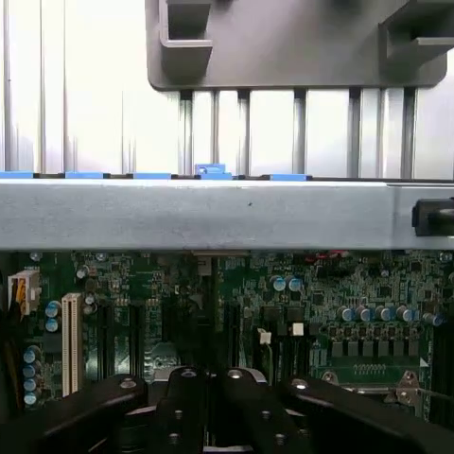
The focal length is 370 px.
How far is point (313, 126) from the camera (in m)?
0.263
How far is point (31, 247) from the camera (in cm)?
8.9
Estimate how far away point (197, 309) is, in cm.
24.3
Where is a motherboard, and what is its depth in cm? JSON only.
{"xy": [349, 319], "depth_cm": 24.1}
